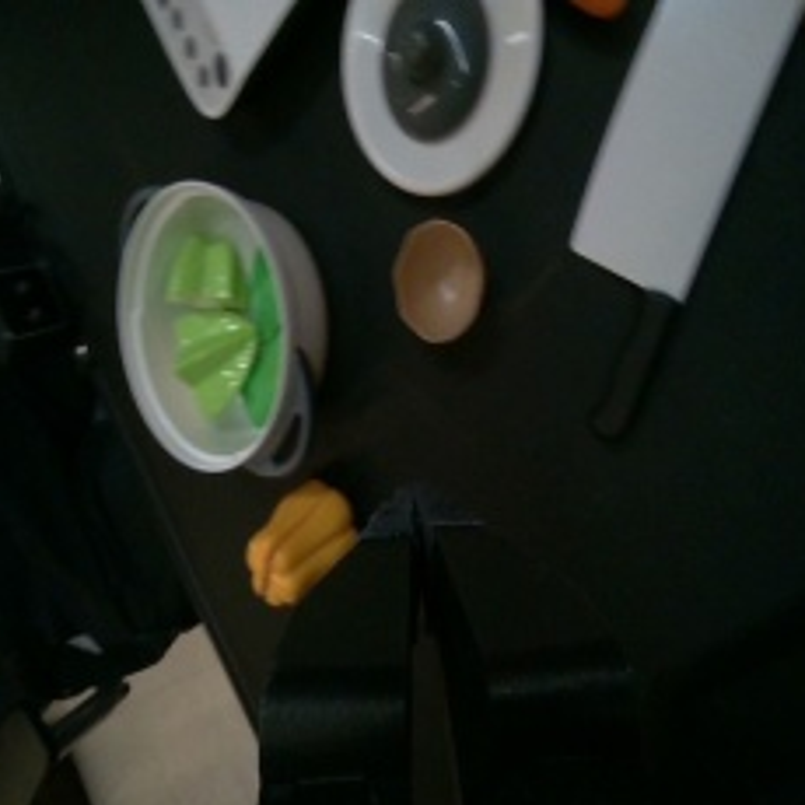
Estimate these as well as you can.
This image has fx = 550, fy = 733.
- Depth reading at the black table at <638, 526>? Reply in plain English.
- Around 270 mm.
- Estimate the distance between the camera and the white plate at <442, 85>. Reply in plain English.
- It's about 267 mm away.
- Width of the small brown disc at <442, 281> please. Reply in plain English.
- About 46 mm.
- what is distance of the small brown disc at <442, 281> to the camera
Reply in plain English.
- I'd say 280 mm.
